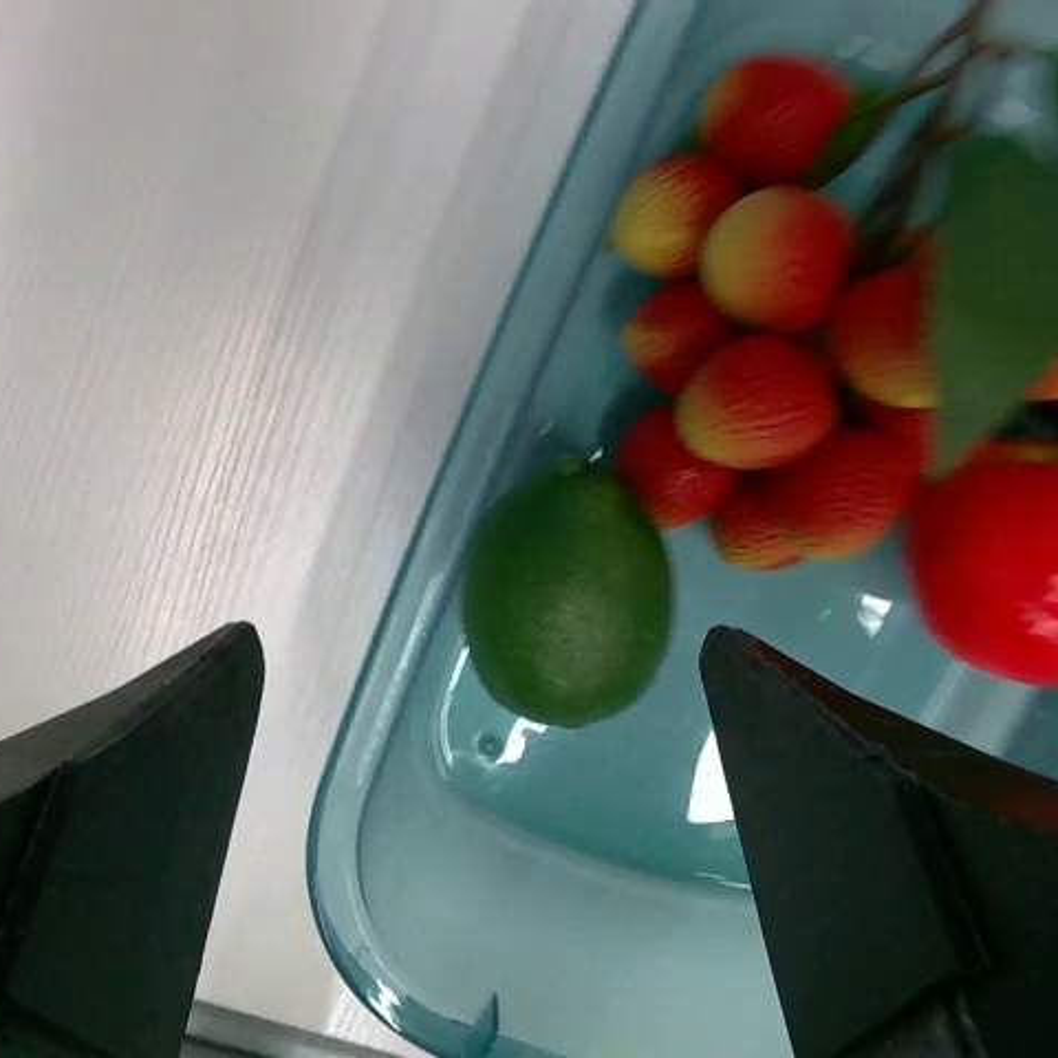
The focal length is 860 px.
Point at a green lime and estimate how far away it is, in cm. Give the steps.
Pixel: (567, 591)
Edge pixels: (567, 457), (567, 728)
Size in pixels = 728 - 457 = 271 px
Real size: about 8.2 cm
Distance = focal length * real size / size in pixels = 860 * 8.2 / 271 = 26.0 cm
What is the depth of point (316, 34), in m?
0.265
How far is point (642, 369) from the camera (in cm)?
26.9
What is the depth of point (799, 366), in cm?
22.9
